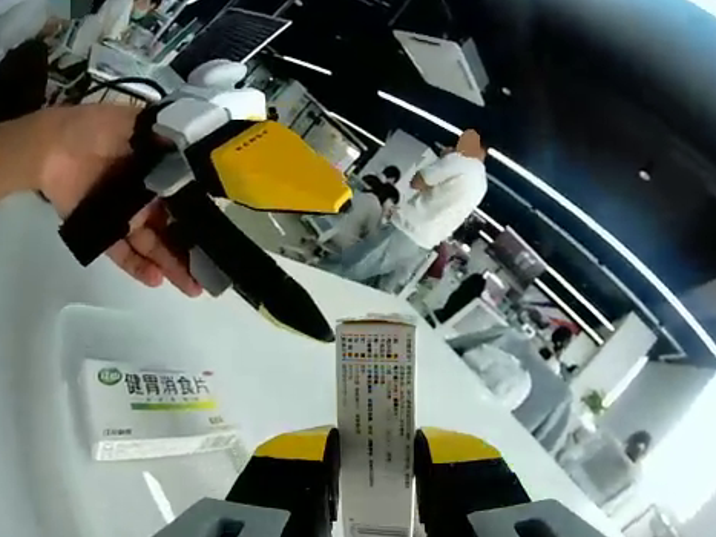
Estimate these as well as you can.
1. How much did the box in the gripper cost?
I can't tell the box's price from the photo.
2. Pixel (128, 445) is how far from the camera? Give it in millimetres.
139
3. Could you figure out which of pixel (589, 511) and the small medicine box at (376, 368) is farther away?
pixel (589, 511)
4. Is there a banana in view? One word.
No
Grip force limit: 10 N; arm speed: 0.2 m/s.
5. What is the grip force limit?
The grip force limit is 10 N.
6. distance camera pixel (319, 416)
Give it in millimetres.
340
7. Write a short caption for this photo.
A gripper holds a white printed box upright in a busy indoor workspace.
